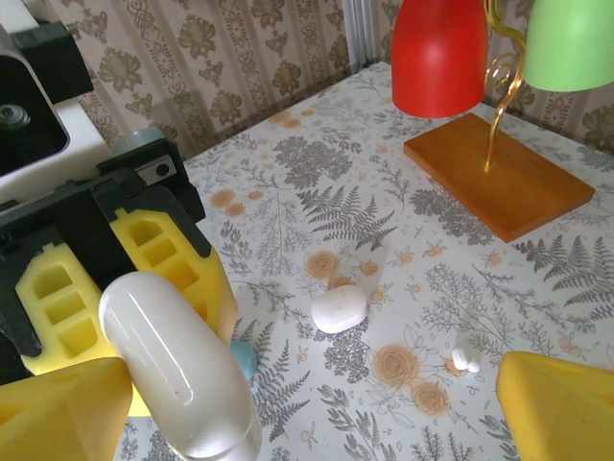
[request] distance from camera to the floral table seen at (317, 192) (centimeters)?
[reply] 54.5 centimetres.
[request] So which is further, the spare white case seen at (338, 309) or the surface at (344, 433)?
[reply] The spare white case seen at (338, 309).
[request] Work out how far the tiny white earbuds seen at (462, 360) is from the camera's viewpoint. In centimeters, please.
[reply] 33.5 centimetres.
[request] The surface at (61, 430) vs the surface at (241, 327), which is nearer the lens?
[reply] The surface at (61, 430).
